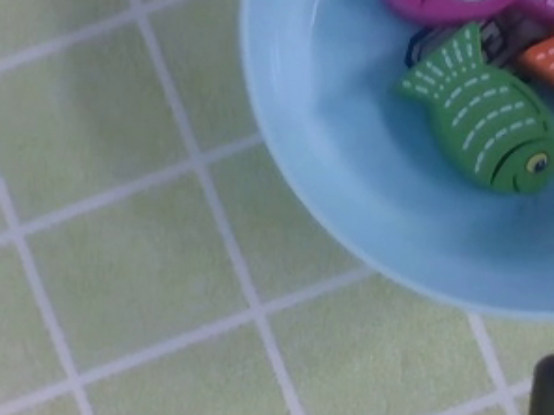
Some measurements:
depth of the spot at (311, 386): 271 millimeters
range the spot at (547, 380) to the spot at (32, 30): 189 millimeters
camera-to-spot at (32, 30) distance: 272 millimeters
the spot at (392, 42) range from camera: 270 millimeters
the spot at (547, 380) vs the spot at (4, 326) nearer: The spot at (547, 380)
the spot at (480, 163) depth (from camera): 258 millimeters
